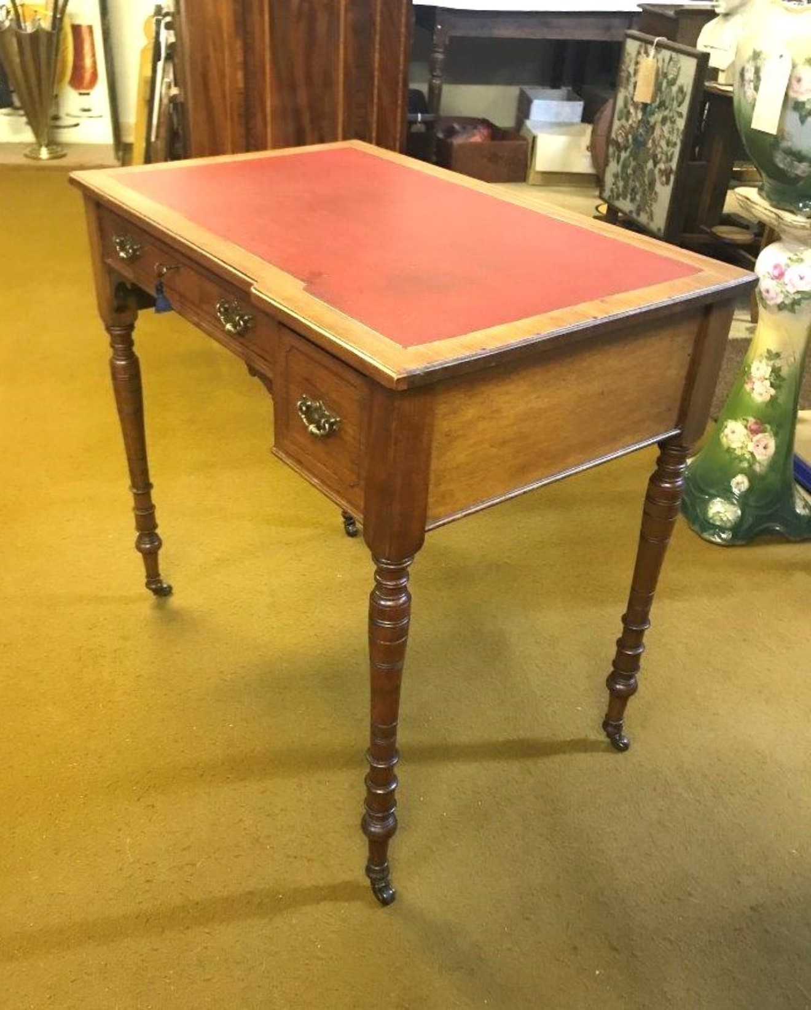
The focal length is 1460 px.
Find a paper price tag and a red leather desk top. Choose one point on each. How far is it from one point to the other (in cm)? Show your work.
Paper price tag: at (771, 91), depth ~ 245.4 cm
Red leather desk top: at (402, 241), depth ~ 198.7 cm
Difference across the image ~ 70.9 cm
Depth difference = 245.4 - 198.7 = 46.7 cm
Total distance = sqrt(difference across the image**2 + depth difference**2) = sqrt(70.9**2 + 46.7**2) = 84.9 cm
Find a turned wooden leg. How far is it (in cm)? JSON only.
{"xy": [385, 715], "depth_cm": 193.7}
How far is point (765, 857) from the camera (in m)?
2.146
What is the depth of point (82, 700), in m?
2.350
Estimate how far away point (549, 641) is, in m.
2.536
